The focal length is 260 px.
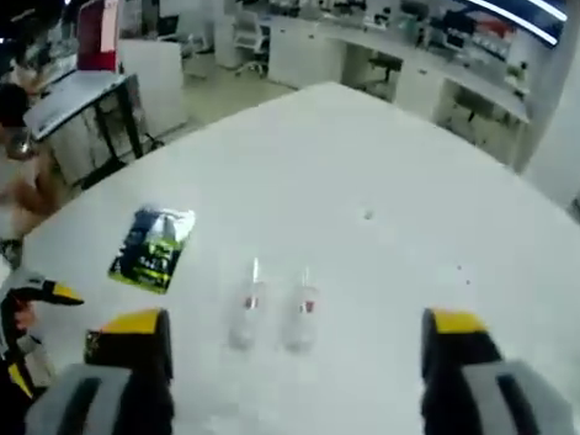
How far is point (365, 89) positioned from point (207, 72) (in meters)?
2.182

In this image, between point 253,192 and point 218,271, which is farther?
point 253,192

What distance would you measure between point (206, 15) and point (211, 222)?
447.0 cm

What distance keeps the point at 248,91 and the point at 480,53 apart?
4.262 meters

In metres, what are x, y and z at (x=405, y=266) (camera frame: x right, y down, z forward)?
(0.188, 0.083, 0.388)

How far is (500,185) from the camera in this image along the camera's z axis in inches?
22.35

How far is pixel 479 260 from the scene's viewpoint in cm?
39.5

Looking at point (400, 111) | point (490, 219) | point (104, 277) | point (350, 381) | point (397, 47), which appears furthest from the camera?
point (397, 47)

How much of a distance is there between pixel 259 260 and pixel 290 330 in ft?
0.387

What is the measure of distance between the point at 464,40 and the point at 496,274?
506.4 cm

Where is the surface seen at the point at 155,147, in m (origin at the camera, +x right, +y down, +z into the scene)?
(-1.062, -0.537, 1.783)

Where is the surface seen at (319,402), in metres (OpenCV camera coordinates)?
(0.034, 0.225, 0.252)

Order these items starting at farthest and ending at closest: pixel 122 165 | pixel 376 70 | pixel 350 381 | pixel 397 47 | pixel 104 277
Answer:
pixel 376 70
pixel 397 47
pixel 122 165
pixel 104 277
pixel 350 381

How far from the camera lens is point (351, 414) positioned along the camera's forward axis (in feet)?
0.788

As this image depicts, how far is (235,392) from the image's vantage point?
0.255 m

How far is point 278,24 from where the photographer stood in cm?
230.6

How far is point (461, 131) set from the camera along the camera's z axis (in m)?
2.338

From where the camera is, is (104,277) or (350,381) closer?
(350,381)

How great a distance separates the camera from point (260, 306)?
0.337 meters

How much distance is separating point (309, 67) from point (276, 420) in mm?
2935

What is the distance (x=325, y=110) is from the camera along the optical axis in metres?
0.746

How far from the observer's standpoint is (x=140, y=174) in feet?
1.634

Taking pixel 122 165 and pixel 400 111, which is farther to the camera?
pixel 122 165
